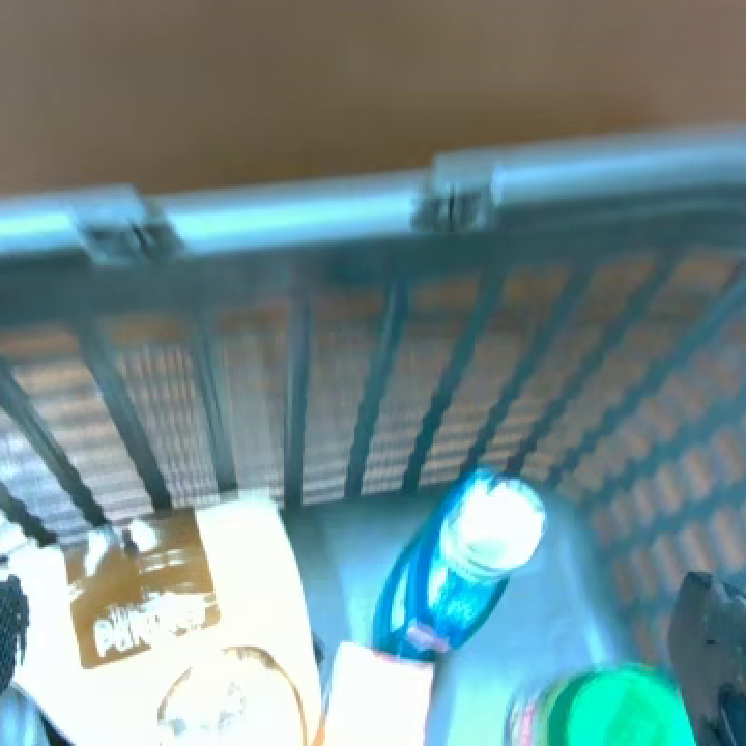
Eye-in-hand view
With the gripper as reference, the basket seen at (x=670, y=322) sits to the right.
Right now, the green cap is twenty-seven centimetres from the gripper tips.
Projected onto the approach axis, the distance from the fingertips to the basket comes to twenty centimetres.
